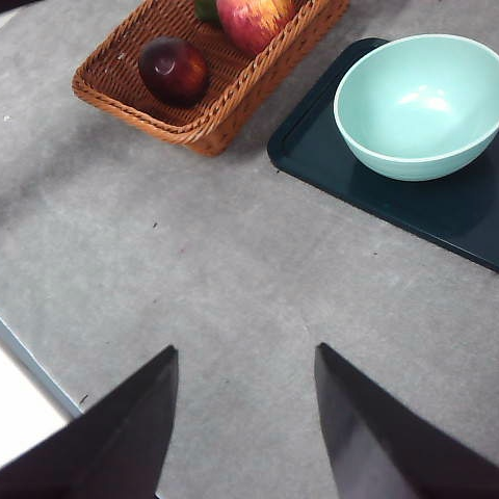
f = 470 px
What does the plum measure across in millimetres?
Close to 70 millimeters.
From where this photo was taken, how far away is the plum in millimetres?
It's roughly 445 millimeters from the lens.
